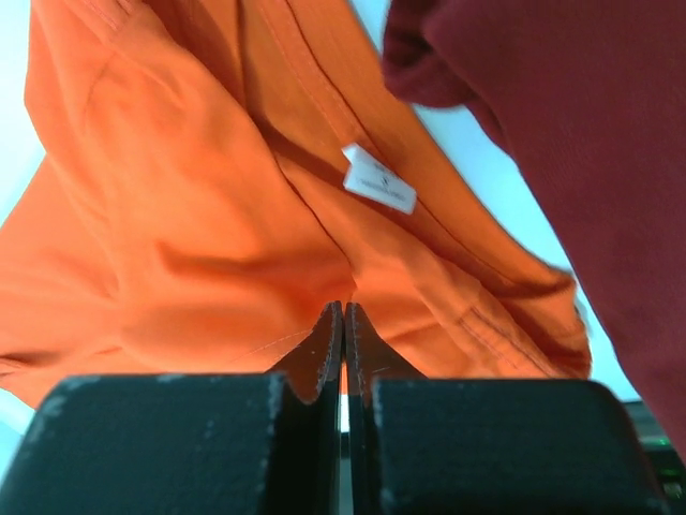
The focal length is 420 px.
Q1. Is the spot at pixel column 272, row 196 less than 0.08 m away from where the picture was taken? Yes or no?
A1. No.

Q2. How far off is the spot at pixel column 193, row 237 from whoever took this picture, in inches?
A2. The camera is 7.6 in from the spot at pixel column 193, row 237.

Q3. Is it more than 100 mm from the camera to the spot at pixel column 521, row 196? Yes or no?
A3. Yes.

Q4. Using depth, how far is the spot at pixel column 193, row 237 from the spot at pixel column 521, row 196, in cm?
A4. Looks like 14.8 cm.

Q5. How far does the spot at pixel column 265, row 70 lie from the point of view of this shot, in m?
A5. The depth is 0.150 m.

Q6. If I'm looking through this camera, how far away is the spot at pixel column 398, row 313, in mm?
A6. I'd estimate 187 mm.

